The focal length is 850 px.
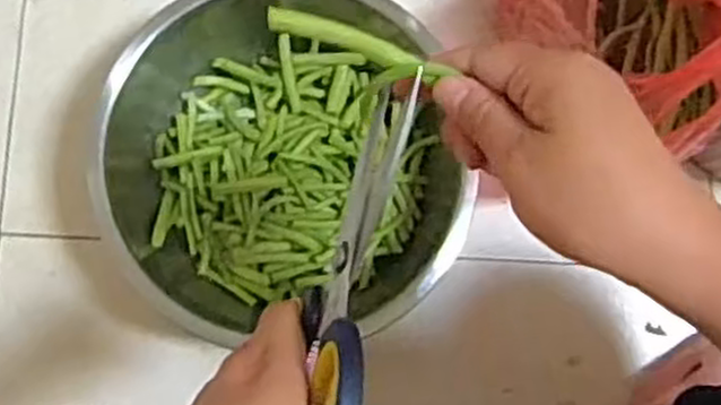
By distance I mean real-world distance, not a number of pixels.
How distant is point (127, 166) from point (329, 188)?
0.16 m

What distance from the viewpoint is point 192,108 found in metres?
0.69

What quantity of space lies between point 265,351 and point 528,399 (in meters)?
0.43

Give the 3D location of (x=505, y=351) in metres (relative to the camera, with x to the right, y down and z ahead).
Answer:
(0.122, 0.124, 0.718)

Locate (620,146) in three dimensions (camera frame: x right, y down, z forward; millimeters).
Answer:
(88, -19, 290)

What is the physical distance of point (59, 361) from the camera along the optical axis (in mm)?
692

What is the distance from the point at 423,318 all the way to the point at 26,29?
413 mm

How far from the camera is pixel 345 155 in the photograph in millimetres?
688

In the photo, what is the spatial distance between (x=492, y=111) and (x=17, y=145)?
0.51m

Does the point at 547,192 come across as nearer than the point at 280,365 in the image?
Yes

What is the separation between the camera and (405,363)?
0.71 meters

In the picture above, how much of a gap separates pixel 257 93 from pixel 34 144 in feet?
0.62

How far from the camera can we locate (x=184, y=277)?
0.67 meters

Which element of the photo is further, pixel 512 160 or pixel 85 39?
pixel 85 39

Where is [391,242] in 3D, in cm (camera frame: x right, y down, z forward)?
(2.5, 3.2, 68.5)

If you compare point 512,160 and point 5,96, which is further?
point 5,96

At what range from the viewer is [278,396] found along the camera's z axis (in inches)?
12.70

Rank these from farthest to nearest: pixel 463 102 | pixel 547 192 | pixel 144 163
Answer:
pixel 144 163
pixel 463 102
pixel 547 192

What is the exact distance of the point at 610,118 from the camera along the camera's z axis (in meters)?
0.29

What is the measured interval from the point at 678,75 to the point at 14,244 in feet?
1.71

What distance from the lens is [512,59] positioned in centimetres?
31.7

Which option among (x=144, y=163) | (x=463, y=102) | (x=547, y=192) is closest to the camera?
(x=547, y=192)

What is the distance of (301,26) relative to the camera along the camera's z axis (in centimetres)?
33.3
